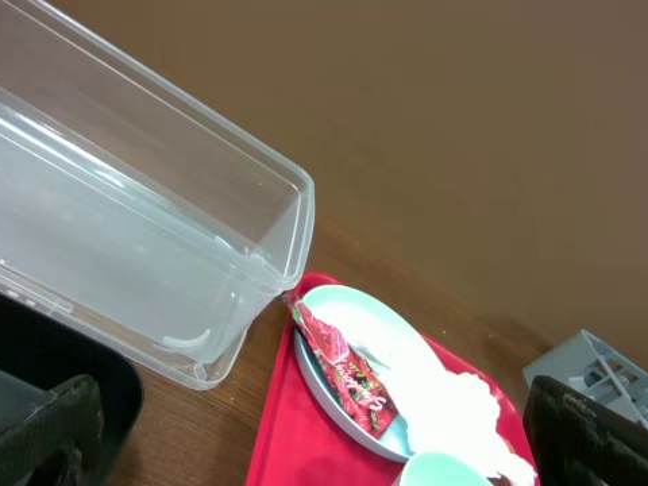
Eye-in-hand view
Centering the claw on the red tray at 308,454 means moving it one centimetre to the left and nineteen centimetres down.
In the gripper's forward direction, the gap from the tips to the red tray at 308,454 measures fourteen centimetres.
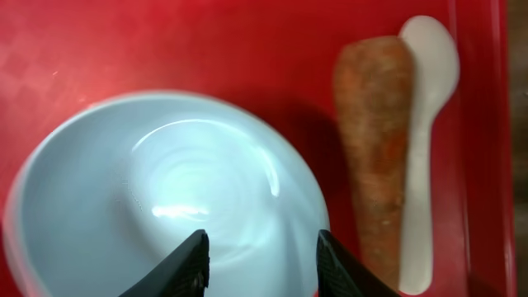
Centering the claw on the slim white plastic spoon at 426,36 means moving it eight centimetres to the right and six centimetres up.
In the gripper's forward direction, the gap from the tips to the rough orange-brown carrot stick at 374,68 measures four centimetres.
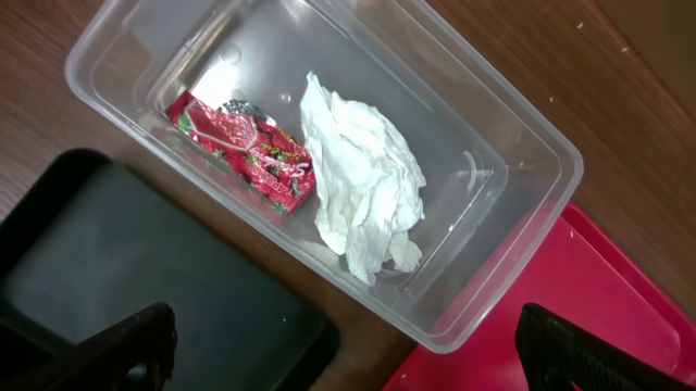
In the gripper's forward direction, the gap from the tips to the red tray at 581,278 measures twenty-four centimetres.
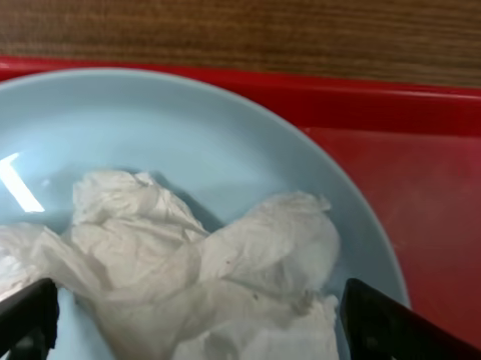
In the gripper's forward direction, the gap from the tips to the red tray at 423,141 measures five centimetres.
